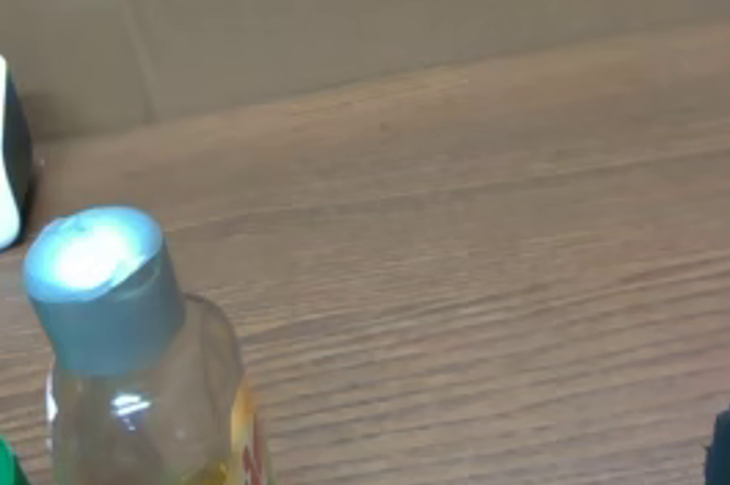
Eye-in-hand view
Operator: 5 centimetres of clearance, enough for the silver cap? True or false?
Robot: true
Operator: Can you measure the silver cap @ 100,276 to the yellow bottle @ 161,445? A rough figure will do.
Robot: ~4 centimetres
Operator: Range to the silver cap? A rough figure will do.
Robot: ~18 centimetres
